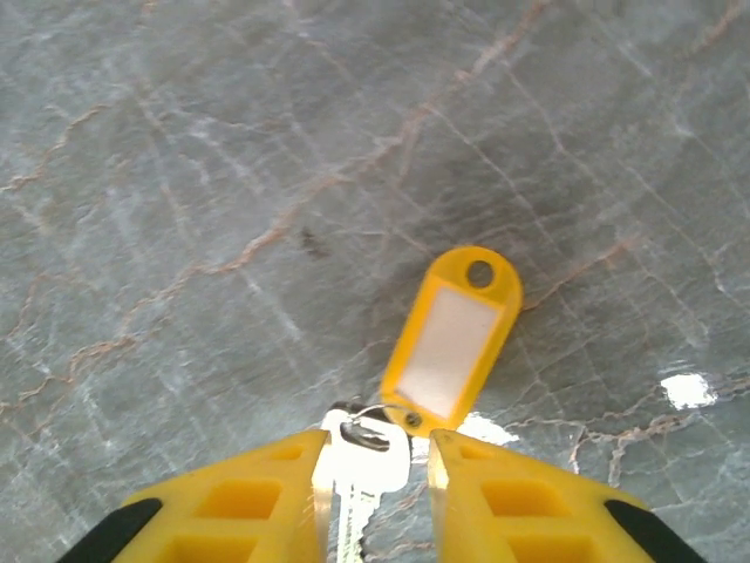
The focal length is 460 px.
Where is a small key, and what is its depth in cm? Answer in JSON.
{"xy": [370, 450], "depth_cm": 11.8}
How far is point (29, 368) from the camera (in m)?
0.147
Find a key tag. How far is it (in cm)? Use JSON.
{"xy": [470, 298], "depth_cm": 10.2}
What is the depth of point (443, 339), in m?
0.106
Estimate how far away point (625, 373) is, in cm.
10.0
